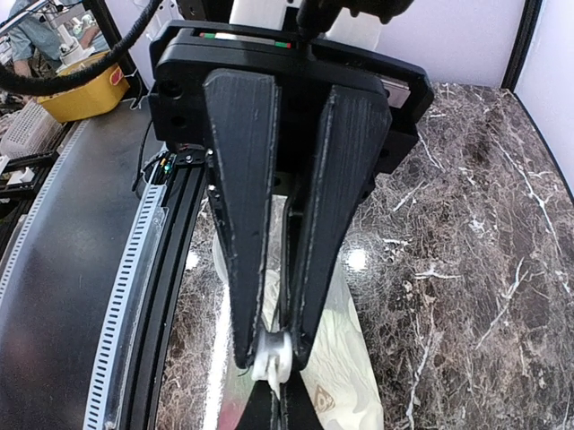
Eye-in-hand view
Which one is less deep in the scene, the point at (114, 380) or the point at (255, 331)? point at (255, 331)
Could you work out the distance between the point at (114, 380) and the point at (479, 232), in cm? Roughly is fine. 60
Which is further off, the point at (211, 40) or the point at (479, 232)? point at (479, 232)
